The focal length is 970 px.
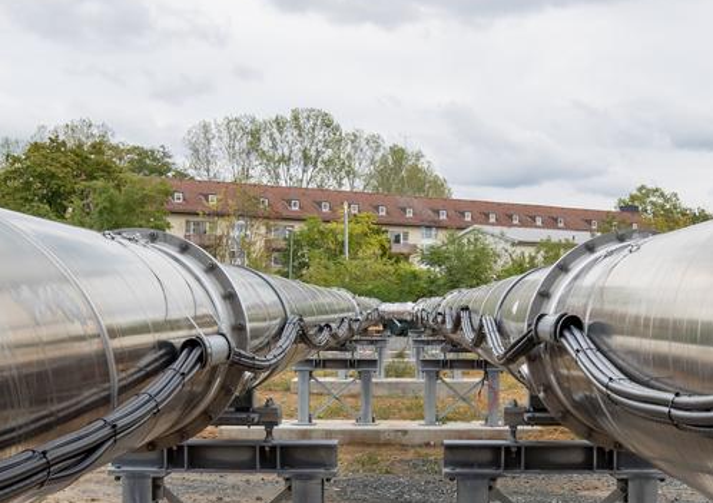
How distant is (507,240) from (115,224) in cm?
2548

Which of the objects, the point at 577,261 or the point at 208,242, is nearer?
the point at 577,261

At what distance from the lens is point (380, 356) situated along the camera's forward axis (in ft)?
76.1

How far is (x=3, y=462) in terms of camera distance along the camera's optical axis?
211cm

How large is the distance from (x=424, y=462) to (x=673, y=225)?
36860mm

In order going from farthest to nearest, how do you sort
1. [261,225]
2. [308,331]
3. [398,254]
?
1. [398,254]
2. [261,225]
3. [308,331]

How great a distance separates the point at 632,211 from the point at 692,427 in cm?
6657

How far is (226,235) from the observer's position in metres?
47.1

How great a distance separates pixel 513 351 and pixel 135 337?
2.20 meters

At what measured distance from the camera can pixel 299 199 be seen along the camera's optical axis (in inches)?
2461

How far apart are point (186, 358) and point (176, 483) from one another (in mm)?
10911

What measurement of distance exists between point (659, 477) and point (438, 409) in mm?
13574

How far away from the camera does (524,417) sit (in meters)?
6.89

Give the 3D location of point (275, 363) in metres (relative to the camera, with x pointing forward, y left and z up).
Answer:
(5.76, 0.48, -0.67)

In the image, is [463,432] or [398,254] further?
[398,254]

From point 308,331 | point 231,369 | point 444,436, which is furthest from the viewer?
point 444,436

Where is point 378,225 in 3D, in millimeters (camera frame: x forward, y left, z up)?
(60362, -1390, 1595)

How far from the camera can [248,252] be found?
155ft

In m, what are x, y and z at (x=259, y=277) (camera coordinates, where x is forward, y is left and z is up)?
(8.54, 0.85, -0.23)

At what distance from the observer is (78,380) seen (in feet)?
8.95

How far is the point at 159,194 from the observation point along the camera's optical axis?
41247 mm

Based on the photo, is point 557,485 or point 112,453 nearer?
point 112,453

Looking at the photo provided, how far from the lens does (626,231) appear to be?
17.5 feet
